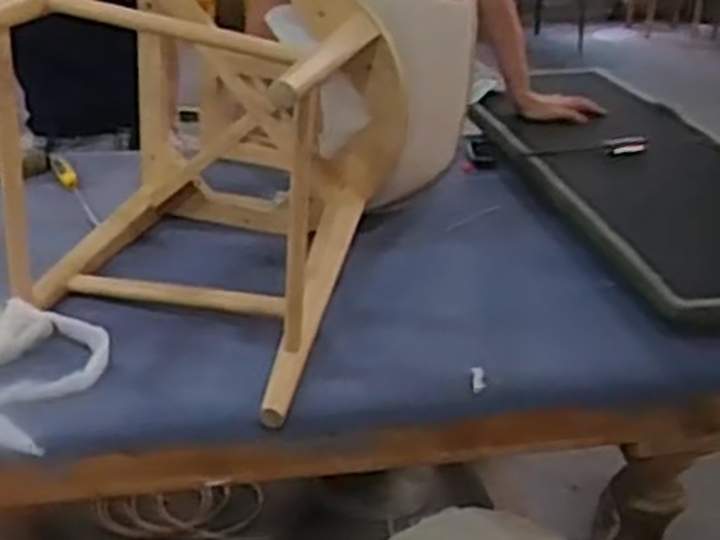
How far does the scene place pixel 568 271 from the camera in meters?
1.54

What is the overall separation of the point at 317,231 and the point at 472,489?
876 millimetres

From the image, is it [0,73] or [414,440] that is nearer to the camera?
[0,73]

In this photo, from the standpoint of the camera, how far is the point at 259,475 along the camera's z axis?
4.480 ft

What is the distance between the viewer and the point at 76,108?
2.29m

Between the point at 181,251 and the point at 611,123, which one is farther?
the point at 611,123

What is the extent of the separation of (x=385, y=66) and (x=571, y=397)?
1.829ft

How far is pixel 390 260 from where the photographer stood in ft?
5.46

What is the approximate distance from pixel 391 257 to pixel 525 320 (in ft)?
0.90

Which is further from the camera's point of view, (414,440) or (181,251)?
(181,251)

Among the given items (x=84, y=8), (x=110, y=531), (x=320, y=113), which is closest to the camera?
(x=84, y=8)

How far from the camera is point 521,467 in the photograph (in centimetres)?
225.9

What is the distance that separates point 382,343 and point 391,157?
13.00 inches

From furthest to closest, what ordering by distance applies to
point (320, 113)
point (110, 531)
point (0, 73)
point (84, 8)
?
point (110, 531) > point (320, 113) > point (84, 8) > point (0, 73)

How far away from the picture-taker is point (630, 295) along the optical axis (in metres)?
1.53

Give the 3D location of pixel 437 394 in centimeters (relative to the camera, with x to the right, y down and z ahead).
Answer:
(10.1, 16.2, 136.5)

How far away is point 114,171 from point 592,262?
1030mm

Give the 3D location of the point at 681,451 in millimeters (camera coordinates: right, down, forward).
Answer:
(458, 259, 1512)

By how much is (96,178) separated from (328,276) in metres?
0.76

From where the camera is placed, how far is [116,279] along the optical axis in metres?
1.54

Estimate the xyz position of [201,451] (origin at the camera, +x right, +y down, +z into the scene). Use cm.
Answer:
(-20.4, 23.4, 134.0)

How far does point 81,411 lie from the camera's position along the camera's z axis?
4.313 ft

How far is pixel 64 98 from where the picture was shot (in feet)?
7.47
